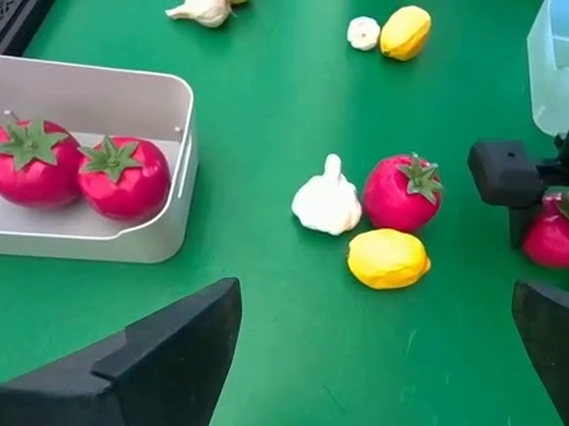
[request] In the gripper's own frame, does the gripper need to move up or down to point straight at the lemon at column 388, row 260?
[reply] down
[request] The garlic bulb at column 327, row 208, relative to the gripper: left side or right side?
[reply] left
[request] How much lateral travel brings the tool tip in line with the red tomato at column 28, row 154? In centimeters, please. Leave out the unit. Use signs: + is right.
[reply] -24
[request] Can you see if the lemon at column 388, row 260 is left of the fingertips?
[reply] no
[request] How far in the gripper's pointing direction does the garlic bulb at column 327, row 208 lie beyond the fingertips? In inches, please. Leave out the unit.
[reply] 9
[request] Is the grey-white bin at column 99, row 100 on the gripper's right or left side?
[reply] left
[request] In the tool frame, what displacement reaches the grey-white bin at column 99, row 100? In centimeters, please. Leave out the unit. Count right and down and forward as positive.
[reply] [-22, -4, 27]
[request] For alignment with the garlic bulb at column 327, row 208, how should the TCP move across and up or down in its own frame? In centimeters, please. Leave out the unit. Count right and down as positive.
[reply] [-2, 4]
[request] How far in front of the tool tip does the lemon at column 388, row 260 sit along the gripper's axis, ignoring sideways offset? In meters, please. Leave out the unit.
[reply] 0.21
